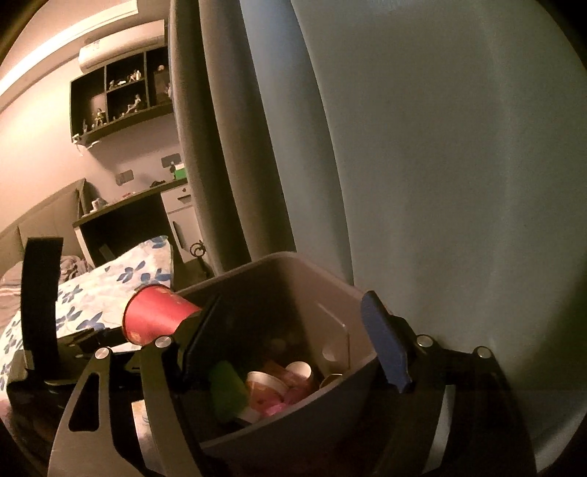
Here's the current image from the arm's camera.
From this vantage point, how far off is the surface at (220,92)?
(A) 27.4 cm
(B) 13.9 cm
A
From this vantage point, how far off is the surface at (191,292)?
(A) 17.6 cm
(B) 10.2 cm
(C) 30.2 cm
C
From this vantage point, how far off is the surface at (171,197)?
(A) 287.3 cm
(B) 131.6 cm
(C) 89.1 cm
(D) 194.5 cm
B
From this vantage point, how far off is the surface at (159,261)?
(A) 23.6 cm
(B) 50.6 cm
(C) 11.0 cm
B
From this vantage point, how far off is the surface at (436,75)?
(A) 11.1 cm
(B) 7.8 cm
B
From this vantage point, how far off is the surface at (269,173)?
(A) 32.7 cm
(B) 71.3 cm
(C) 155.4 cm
A
